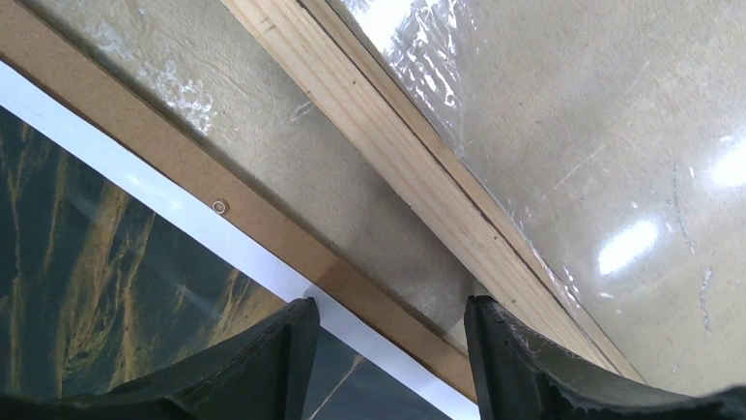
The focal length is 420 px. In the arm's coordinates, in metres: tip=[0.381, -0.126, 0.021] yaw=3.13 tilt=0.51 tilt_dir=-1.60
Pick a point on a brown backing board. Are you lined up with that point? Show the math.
Brown backing board: at (35, 50)
Spot straight below the gripper: (394, 299)
Offset right in the image ≈ -0.105 m
Offset up in the image ≈ 0.083 m
Image right, in the arm's axes = (cos(yaw), sin(yaw)) = (cos(3.13), sin(3.13)) = (-1.000, 0.012)
Image up, in the arm's axes = (-sin(yaw), cos(yaw)) = (-0.012, -1.000)
Move = offset right × image right + offset up × image up = -0.105 × (-1.000, 0.012) + 0.083 × (-0.012, -1.000) = (0.104, -0.084) m
Target = tip + move = (0.381, -0.126) + (0.104, -0.084) = (0.485, -0.210) m
Distance to move = √(0.104² + (-0.084)²) = 0.134 m
Lined up (within 0.02 m)? 0.134 ≥ 0.02, so no
